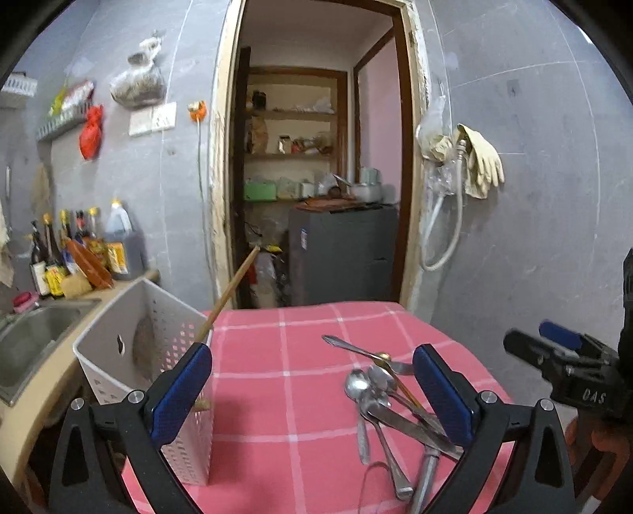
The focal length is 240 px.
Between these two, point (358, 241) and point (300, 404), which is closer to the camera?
point (300, 404)

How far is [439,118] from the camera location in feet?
2.157

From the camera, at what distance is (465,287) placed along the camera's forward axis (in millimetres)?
772

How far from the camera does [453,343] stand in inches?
14.26

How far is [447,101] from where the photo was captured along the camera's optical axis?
65.7cm

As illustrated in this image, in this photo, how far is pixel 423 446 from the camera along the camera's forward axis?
19.5cm

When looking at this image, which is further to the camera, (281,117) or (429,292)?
(281,117)

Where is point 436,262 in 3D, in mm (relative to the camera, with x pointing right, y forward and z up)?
(484, 871, 53)

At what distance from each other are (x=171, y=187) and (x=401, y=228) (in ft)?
2.862

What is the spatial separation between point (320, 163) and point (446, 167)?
1533mm

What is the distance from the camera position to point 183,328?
20.3 cm

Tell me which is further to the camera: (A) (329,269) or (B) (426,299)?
(A) (329,269)

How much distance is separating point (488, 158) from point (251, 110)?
5.909 ft

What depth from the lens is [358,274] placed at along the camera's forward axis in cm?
129.5

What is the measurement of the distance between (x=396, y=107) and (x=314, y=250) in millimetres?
969

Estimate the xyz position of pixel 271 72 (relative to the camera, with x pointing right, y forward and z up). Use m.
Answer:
(-0.344, 1.485, 1.691)

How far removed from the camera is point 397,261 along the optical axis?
1007 mm
